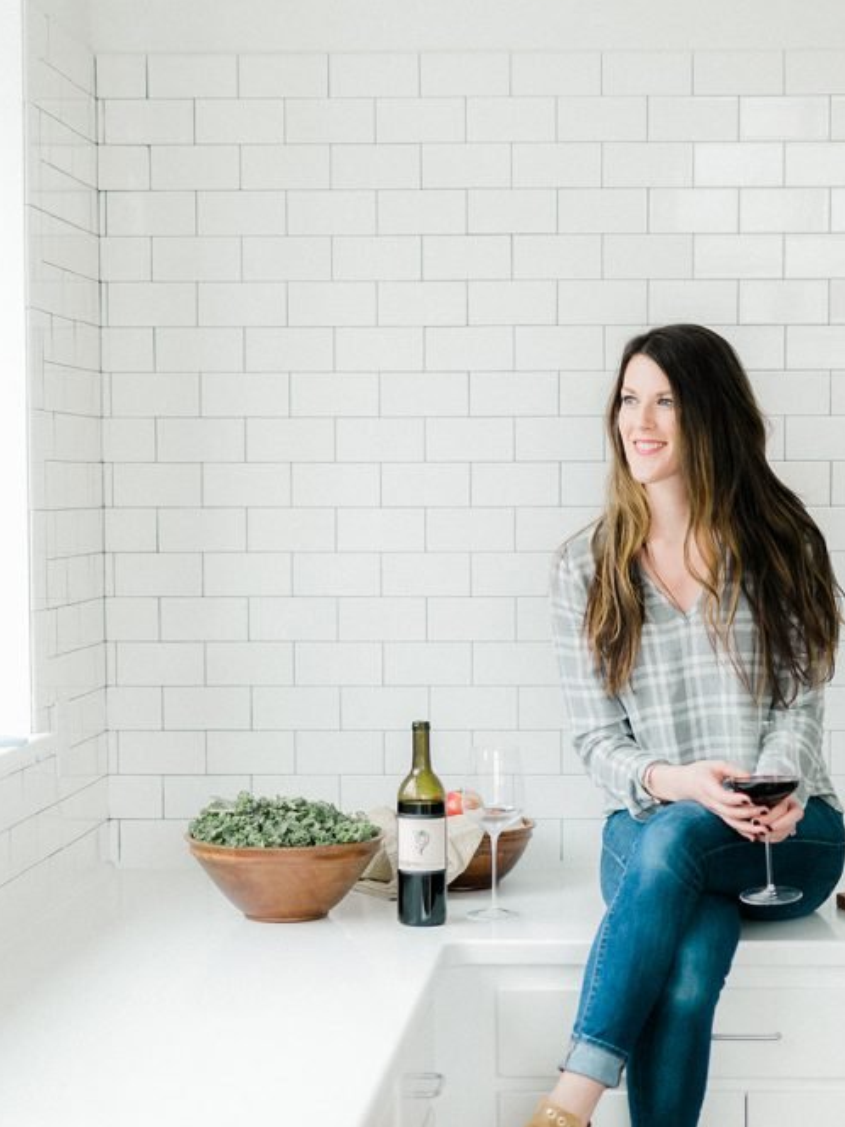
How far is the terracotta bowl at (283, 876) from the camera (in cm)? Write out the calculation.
Edges: (189, 850), (378, 850)
Real span ≈ 30.7 cm
Span in pixels = 378 - 189 = 189 px
Focal length ≈ 1770 px
Distance = focal length · real span / span in pixels = 1770 · 30.7 / 189 = 287.5 cm
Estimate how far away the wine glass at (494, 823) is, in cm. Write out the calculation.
Edges: (504, 749), (490, 920)
Real span ≈ 28.6 cm
Span in pixels = √((504 - 490)² + (920 - 749)²) = 172 px
Distance = focal length · real span / span in pixels = 1770 · 28.6 / 172 = 294.3 cm
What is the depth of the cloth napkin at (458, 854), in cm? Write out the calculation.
Edges: (358, 885), (476, 805)
Real span ≈ 25.4 cm
Span in pixels = √((476 - 358)² + (885 - 805)²) = 143 px
Distance = focal length · real span / span in pixels = 1770 · 25.4 / 143 = 314.4 cm
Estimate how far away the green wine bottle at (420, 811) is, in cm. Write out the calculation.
Edges: (421, 721), (420, 927)
Real span ≈ 34.3 cm
Span in pixels = √((421 - 420)² + (927 - 721)²) = 206 px
Distance = focal length · real span / span in pixels = 1770 · 34.3 / 206 = 294.7 cm
